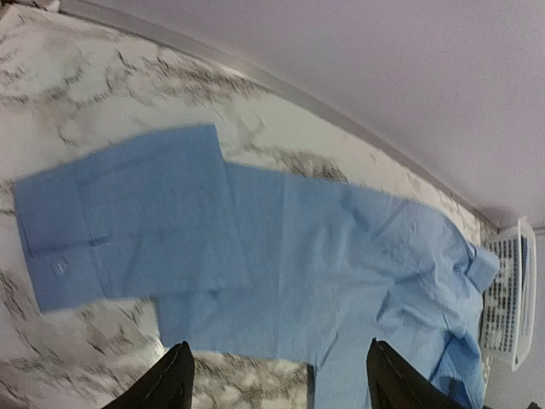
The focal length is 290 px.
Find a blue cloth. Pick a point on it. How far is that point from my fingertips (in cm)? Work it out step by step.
Where the fingertips would meet: pixel (280, 359), depth ≈ 9.3 cm
Blue cloth: pixel (349, 266), depth ≈ 32.1 cm
Forward = object depth − fingertip depth = 32.1 − 9.3 = 22.8 cm
Right of the fingertips ≈ 8.2 cm
Down from the fingertips ≈ 1.2 cm
Distance = √(forward² + right² + down²) = √(22.8² + 8.2² + 1.2²) = 24.3 cm
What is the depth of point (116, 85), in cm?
21.4
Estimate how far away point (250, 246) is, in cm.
26.3
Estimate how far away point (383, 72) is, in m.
0.28
